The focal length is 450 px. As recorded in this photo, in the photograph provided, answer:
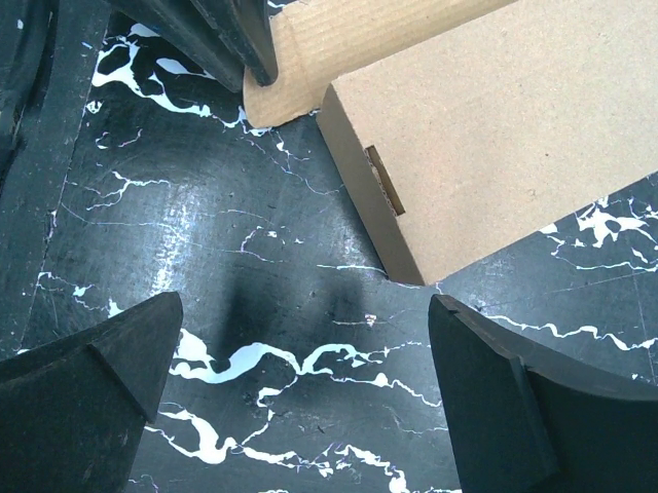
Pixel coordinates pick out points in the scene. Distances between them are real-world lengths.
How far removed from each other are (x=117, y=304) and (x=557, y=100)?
22.0 cm

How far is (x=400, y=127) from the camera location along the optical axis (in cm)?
17.8

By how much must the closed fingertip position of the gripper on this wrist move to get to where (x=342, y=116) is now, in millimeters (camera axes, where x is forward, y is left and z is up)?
(32, -15, 72)

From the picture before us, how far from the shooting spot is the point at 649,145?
0.628 ft

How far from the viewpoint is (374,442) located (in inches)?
9.02

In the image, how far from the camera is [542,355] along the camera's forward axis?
3.51 inches

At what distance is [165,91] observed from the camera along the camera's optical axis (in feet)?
0.718

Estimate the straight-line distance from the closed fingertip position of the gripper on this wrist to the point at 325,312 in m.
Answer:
0.080

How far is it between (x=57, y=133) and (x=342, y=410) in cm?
20.4

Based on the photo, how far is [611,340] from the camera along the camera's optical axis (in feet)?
0.803

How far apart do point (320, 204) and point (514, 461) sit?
16.1 centimetres

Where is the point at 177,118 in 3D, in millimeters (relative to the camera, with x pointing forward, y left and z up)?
(219, 75, 63)

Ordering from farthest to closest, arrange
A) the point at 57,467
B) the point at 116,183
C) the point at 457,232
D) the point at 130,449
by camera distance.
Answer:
the point at 116,183 > the point at 457,232 > the point at 130,449 > the point at 57,467

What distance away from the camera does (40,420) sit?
0.074 metres

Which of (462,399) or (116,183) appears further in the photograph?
(116,183)

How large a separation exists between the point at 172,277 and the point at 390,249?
107 millimetres

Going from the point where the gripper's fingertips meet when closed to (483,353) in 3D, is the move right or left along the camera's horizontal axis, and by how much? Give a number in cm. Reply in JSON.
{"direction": "right", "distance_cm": 4.3}

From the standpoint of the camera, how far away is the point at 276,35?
203 millimetres

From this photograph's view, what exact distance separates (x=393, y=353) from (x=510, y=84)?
0.137 metres

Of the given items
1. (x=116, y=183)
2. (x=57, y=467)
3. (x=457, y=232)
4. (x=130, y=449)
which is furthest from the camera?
(x=116, y=183)

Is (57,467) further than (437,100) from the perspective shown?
No

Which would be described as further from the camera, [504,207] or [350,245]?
[350,245]

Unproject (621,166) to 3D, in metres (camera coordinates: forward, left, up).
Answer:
(0.190, -0.125, 0.034)

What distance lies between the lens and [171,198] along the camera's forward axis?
0.219 metres

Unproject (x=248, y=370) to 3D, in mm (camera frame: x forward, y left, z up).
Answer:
(222, 40, -62)

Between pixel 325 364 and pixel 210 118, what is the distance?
0.136 m

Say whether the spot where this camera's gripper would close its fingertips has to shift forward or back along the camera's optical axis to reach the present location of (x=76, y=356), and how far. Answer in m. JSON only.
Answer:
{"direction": "back", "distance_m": 0.061}
